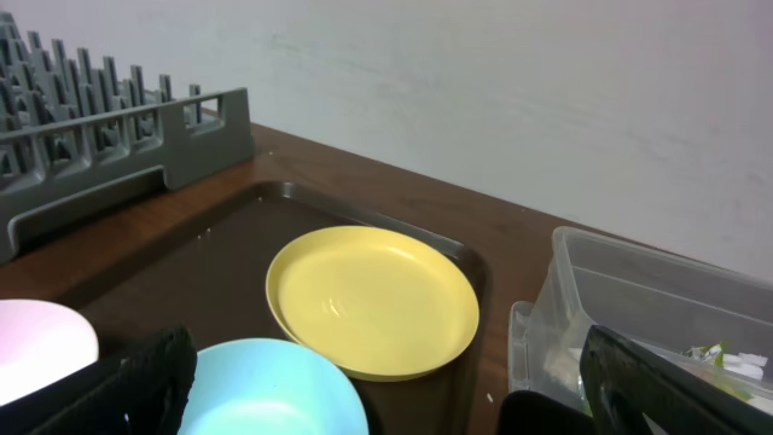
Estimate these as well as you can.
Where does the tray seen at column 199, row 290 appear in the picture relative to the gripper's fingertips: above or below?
In the picture, the tray seen at column 199, row 290 is above the gripper's fingertips.
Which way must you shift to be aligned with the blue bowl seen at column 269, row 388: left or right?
Going by the photo, left.
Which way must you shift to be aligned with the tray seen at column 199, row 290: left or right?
Going by the photo, left.
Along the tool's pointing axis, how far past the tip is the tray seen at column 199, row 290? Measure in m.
Approx. 0.199 metres.
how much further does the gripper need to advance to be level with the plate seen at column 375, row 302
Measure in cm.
21.6 centimetres from the fingertips.
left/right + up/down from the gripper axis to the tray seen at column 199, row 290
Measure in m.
The alignment correction needed for the tray seen at column 199, row 290 in the end effector's frame is 0.155 metres left and 0.122 metres down.
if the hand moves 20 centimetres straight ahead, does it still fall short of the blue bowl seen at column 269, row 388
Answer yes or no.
No
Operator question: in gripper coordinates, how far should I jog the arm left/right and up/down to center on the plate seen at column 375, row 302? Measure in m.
The sideways and vertical offset from the gripper's axis to the plate seen at column 375, row 302 is 0.008 metres left and 0.145 metres down.
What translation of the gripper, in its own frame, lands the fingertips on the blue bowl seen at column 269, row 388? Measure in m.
You'd move 0.071 metres left, 0.128 metres down and 0.104 metres forward.
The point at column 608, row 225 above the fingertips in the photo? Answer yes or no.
Yes.
